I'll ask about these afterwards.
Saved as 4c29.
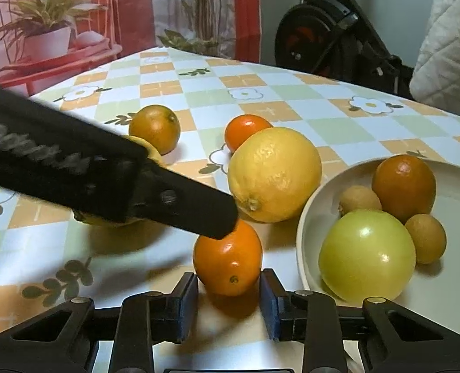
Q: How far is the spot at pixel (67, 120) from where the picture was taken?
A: 2.5 inches
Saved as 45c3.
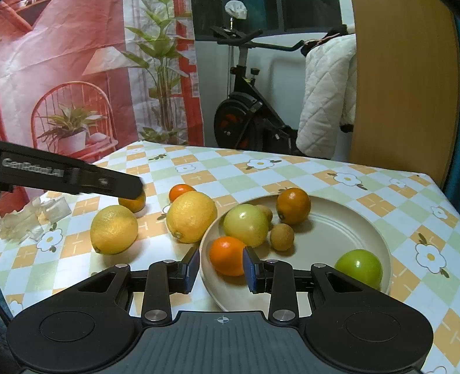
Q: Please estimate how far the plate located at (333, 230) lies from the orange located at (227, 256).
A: 5.5 inches
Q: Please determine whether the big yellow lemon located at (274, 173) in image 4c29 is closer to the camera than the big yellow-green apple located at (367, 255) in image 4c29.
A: No
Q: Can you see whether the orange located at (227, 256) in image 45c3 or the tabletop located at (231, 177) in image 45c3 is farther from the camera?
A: The tabletop
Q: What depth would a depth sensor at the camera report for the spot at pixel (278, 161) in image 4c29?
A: 7.4 inches
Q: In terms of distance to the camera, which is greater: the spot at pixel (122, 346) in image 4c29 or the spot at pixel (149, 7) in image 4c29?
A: The spot at pixel (149, 7) in image 4c29
